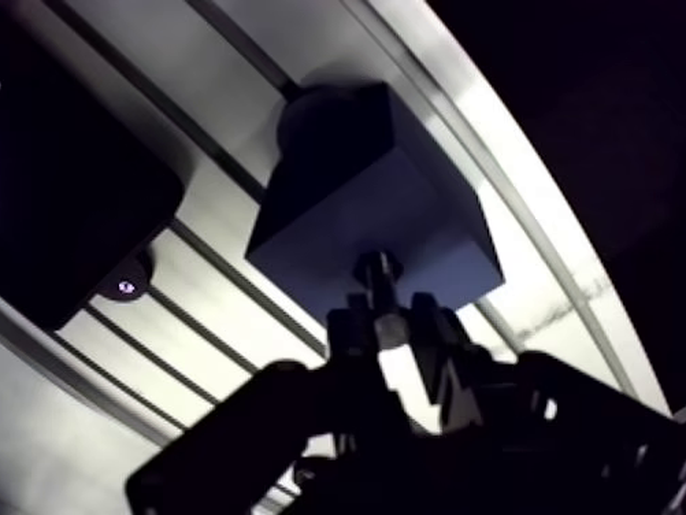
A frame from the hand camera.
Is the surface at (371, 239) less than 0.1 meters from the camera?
No

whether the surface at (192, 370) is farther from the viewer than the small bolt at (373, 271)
Yes

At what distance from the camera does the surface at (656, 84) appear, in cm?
Around 105.5 centimeters

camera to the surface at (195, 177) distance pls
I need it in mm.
Around 261 millimeters

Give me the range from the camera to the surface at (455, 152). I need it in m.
Around 0.250 meters

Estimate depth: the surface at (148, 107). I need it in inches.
Around 9.4 inches

